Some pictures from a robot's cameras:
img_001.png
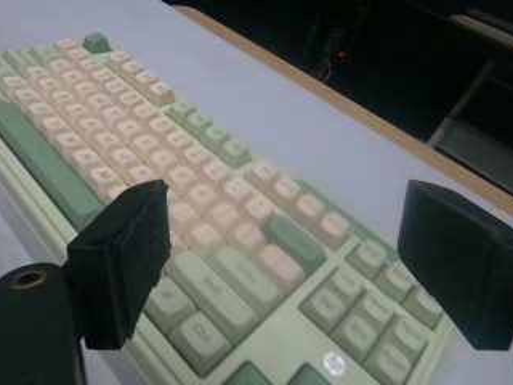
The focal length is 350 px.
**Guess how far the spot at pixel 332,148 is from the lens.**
35.3 centimetres.

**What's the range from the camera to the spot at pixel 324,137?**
36.6 centimetres.

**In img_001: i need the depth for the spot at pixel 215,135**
24.2 centimetres.

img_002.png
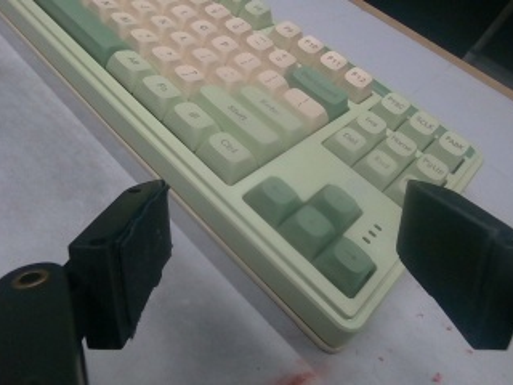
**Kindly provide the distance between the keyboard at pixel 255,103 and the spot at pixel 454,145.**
10.7 centimetres.

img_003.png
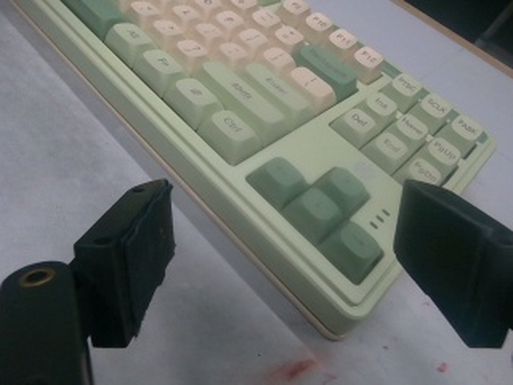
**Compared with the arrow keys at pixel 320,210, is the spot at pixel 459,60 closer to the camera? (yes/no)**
No.

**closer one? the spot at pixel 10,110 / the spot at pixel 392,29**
The spot at pixel 10,110.

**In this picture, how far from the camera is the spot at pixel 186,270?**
12.9 centimetres.

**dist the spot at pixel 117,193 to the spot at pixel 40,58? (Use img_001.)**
16.1 centimetres.

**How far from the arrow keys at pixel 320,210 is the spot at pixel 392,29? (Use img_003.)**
28.6 centimetres.

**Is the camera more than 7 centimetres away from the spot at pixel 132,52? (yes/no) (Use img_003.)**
Yes.

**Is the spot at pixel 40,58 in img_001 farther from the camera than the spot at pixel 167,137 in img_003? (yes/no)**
Yes.

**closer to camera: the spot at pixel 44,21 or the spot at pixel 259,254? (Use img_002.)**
The spot at pixel 259,254.

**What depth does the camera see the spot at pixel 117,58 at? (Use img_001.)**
28.4 centimetres.

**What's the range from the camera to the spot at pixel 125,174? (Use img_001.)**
20.3 centimetres.

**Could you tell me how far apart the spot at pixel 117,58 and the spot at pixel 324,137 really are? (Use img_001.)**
21.0 centimetres.

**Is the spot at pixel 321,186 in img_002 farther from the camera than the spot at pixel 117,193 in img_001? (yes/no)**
No.

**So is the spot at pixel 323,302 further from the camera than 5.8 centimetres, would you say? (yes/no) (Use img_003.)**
Yes.

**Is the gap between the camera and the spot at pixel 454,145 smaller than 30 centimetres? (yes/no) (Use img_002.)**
Yes.

